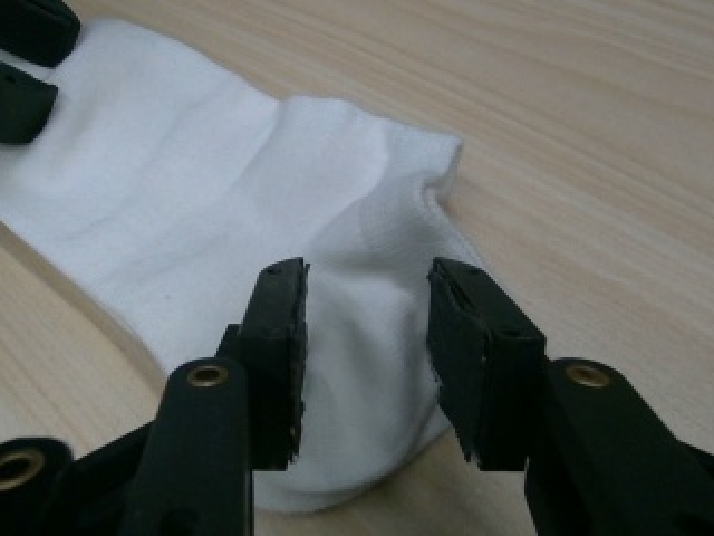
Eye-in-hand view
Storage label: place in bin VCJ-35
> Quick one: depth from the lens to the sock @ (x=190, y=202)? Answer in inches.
5.0 in
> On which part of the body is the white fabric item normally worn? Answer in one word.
Foot
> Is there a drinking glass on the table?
No, there isn't.
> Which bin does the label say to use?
The label says to use bin VCJ-35.
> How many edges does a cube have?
A cube has twelve edges.
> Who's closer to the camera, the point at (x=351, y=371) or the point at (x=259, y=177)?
the point at (x=351, y=371)
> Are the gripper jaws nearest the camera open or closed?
They are open.
